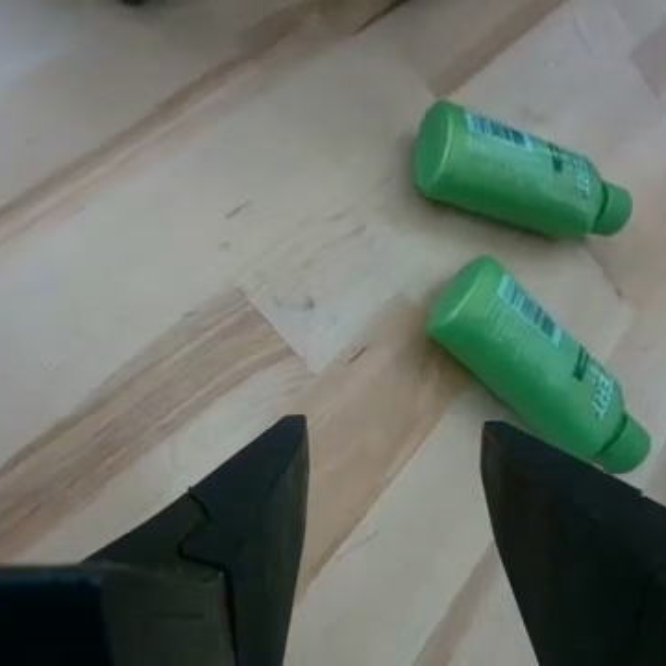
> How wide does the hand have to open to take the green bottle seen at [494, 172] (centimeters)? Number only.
3.4
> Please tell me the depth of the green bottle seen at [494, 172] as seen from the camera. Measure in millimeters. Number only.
224
